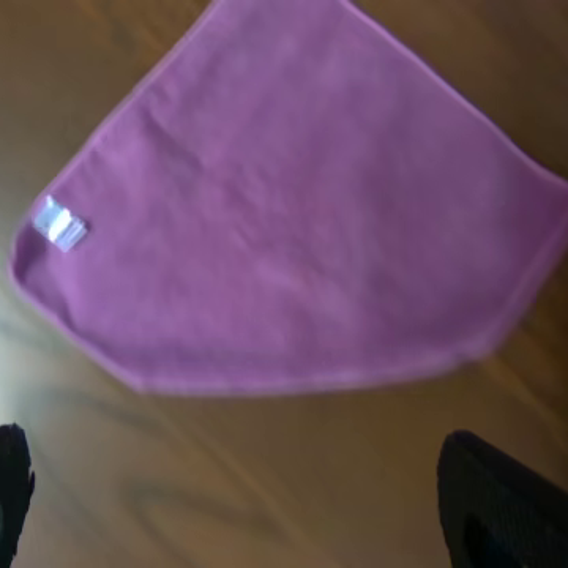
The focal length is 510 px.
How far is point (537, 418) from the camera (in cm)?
37.5
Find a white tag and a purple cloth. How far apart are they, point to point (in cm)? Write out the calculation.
White tag: at (60, 226), depth ≈ 33.6 cm
Purple cloth: at (319, 250), depth ≈ 35.4 cm
Difference in the image plane ≈ 17.4 cm
Depth difference = 35.4 - 33.6 = 1.8 cm
Distance = sqrt(difference in the image plane^2 + depth difference^2) = sqrt(17.4^2 + 1.8^2) = 17.5 cm
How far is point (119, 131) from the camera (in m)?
0.34
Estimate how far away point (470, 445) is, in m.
0.09
